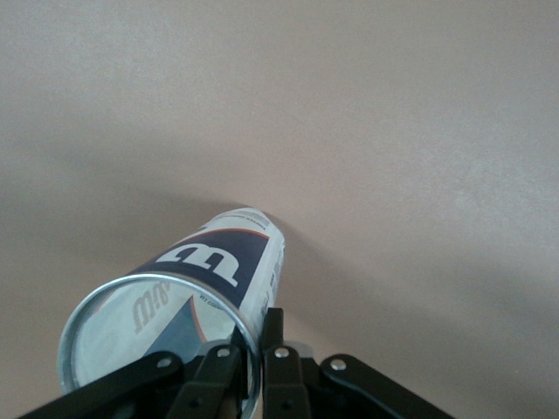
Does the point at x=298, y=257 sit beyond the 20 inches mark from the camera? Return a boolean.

false

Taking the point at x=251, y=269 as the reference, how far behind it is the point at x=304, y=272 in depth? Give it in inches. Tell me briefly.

Close to 6.6 inches.

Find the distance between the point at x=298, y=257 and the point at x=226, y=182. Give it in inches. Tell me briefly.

That's roughly 3.8 inches.

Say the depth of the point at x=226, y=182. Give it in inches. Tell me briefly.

Estimated at 12.5 inches.

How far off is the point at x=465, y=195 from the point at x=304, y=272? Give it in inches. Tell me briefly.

That's roughly 6.4 inches.

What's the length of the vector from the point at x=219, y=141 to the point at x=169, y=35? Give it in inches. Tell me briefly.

About 4.1 inches, straight-line.

